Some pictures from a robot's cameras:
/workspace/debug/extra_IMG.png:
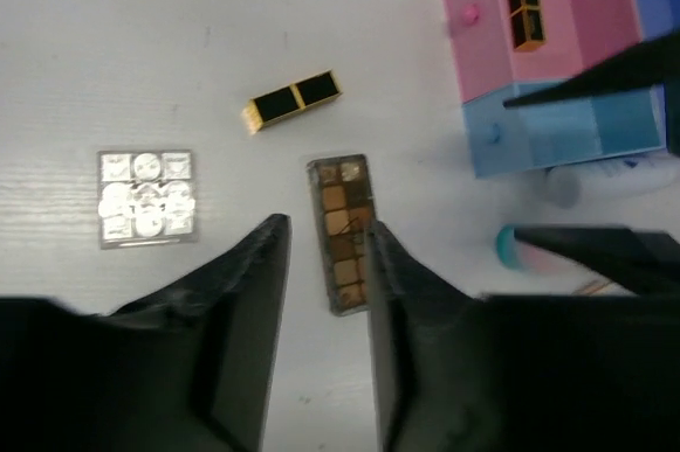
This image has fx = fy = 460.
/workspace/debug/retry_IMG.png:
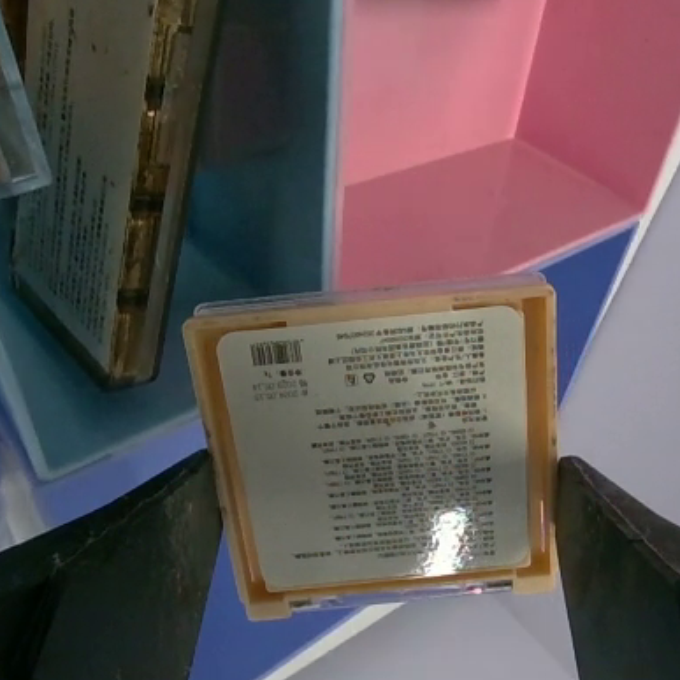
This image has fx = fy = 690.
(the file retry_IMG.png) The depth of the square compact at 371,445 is 5in.
